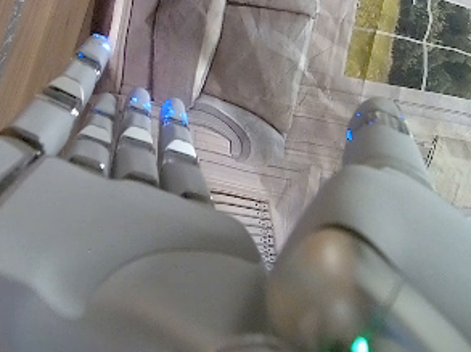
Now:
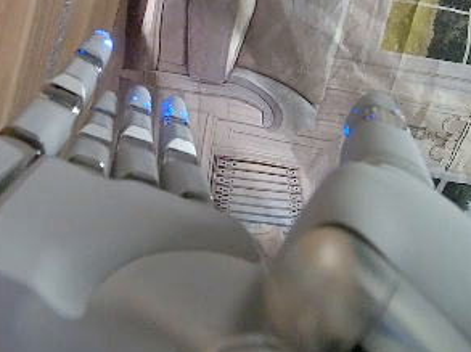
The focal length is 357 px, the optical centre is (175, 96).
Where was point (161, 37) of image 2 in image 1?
[125, 61]
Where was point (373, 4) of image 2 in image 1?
[334, 31]
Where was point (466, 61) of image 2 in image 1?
[425, 88]
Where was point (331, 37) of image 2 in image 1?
[296, 64]
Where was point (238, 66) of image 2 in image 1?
[205, 93]
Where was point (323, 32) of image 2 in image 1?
[288, 59]
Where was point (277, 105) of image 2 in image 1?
[245, 134]
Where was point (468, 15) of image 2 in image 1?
[422, 44]
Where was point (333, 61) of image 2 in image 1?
[299, 88]
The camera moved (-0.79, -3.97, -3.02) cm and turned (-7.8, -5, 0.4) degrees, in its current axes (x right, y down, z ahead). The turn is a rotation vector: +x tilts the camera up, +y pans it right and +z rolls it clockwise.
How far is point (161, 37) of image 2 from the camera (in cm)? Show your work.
Match in image 1: (125, 61)
Lens distortion: small, but non-square pixels can throw off triangulation
Depth by eye ~ 60.5 cm
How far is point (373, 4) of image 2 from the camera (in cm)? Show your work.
Match in image 1: (334, 31)
Lens distortion: small, but non-square pixels can throw off triangulation
Depth by eye ~ 57.3 cm
